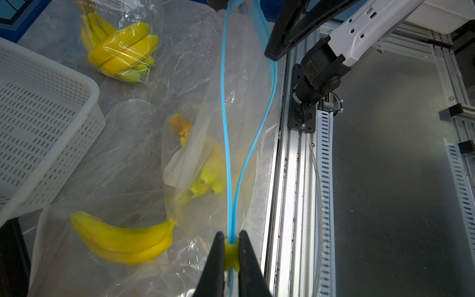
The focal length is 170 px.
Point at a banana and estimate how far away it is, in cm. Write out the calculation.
Location: (134, 32)
Endpoints: (89, 60), (146, 23)
Span in pixels = sqrt((146 - 89)^2 + (60 - 23)^2) = 68 px
True span: about 14.5 cm
Distance from the camera = focal length * true span / span in pixels = 170 * 14.5 / 68 = 36.2 cm
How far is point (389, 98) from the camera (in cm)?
50.0
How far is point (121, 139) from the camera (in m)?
0.38
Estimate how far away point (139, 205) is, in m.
0.34
